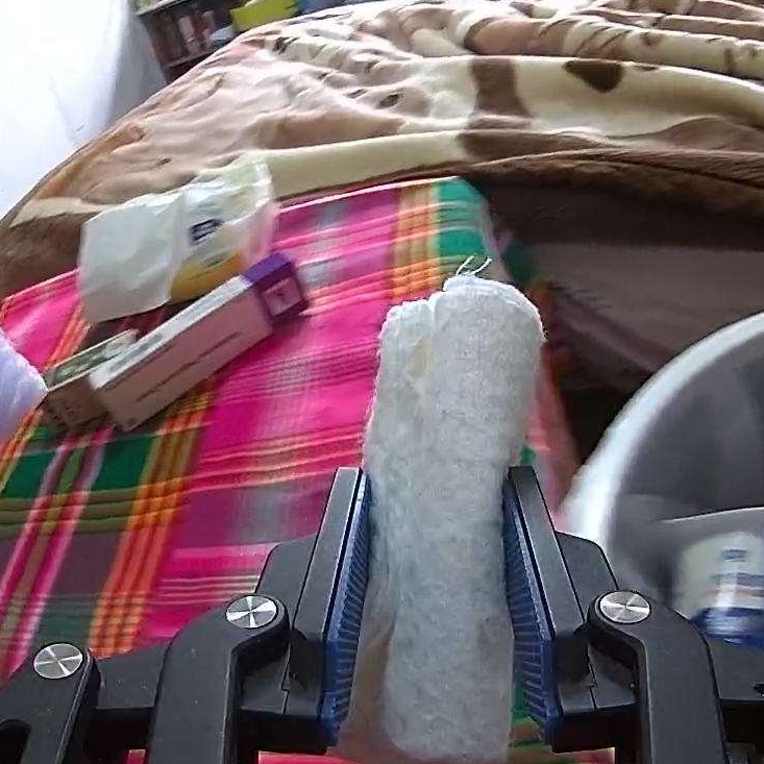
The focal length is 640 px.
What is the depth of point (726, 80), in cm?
57.0
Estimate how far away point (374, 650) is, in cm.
9.9
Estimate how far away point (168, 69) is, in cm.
228.2
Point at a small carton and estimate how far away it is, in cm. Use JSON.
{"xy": [263, 299], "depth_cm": 35.0}
